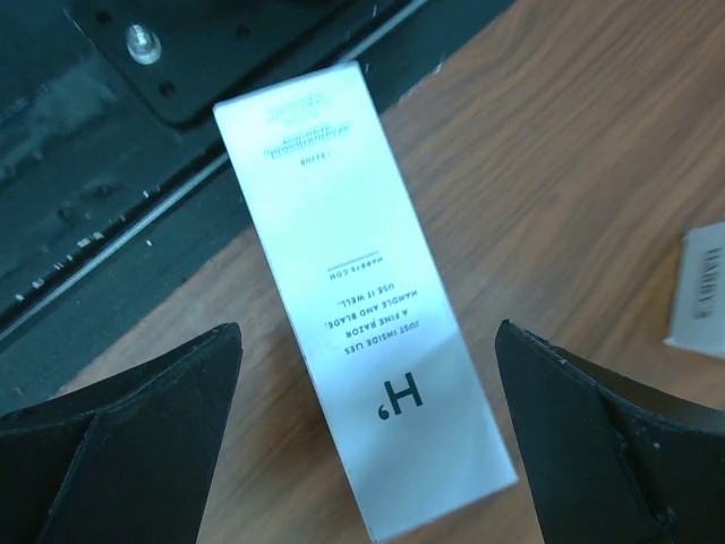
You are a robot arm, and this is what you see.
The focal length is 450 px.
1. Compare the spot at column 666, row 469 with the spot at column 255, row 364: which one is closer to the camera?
the spot at column 666, row 469
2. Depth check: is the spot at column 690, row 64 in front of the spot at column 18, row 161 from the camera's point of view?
no
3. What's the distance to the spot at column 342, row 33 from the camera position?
approx. 201 millimetres
